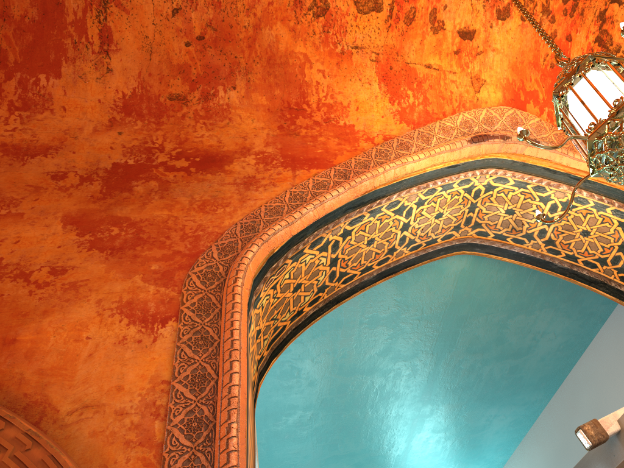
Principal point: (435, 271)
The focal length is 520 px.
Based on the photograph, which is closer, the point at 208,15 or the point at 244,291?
the point at 244,291

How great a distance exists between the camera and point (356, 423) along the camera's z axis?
22.9 feet

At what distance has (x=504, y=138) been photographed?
402 centimetres

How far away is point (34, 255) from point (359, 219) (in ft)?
5.93

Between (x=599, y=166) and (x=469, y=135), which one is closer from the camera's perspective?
(x=599, y=166)

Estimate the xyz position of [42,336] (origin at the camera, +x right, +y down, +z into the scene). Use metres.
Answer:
(-1.72, 0.28, 2.26)

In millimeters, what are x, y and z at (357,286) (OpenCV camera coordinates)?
(-640, 120, 4180)

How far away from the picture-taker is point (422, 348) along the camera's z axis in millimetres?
6018

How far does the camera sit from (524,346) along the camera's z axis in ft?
21.5

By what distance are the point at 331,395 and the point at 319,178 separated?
3.65m

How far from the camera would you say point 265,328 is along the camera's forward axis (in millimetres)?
3266

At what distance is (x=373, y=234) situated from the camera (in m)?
3.87

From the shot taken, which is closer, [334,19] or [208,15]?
[208,15]

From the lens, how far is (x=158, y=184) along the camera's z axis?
3.05 metres

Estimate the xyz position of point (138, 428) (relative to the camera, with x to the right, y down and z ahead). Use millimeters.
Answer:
(-1184, 630, 2078)

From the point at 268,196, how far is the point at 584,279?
298 cm

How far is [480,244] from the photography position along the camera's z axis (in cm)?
481

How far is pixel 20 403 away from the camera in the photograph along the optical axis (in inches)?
80.9

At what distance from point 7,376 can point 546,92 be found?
155 inches

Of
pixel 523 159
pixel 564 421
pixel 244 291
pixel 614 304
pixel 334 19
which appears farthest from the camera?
pixel 564 421

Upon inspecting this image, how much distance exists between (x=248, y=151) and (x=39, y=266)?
137 cm

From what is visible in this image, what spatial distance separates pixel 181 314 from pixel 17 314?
67 cm

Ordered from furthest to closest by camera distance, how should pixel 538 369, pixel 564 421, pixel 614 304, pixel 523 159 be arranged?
pixel 564 421
pixel 538 369
pixel 614 304
pixel 523 159
